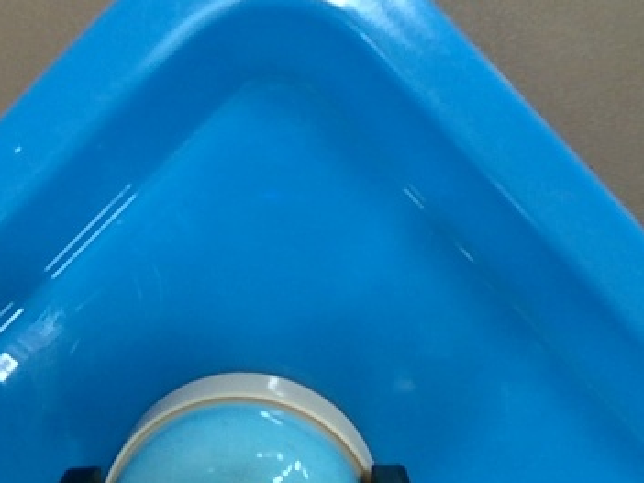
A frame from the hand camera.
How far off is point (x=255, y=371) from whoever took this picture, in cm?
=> About 16.3 centimeters from the camera.
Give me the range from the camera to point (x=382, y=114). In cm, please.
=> Looks like 14.6 centimeters.
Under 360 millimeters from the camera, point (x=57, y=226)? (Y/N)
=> Y
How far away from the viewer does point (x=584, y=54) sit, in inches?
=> Looks like 6.4 inches.
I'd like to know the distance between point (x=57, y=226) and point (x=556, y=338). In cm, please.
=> I get 11.1 centimeters.
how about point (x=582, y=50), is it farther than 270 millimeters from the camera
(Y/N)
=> N
